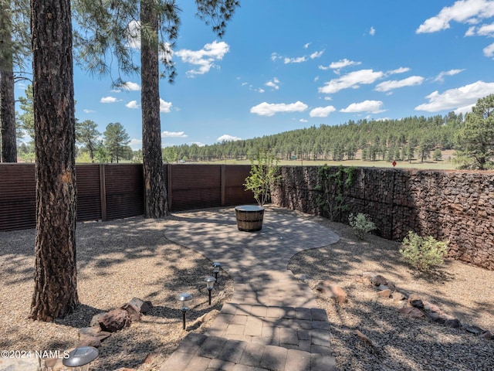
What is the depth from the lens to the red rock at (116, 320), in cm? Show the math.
Opposite edges: (99, 327), (129, 314)
True span across the view: about 34.7 cm
Span in the image = sqrt((129 - 99)^2 + (327 - 314)^2) = 33 px
Focal length: about 240 px
Distance = focal length * true span / span in the image = 240 * 34.7 / 33 = 252.4 cm
